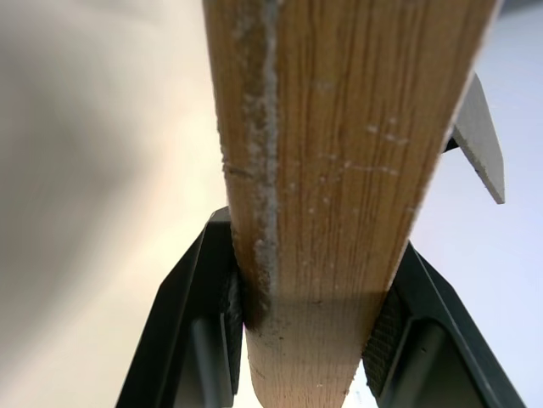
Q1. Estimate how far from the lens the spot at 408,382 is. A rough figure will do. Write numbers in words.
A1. six centimetres

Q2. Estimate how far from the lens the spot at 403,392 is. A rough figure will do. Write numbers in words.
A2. six centimetres

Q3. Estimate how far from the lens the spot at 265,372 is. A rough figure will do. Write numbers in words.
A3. nine centimetres

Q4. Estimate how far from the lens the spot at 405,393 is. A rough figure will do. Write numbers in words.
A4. six centimetres

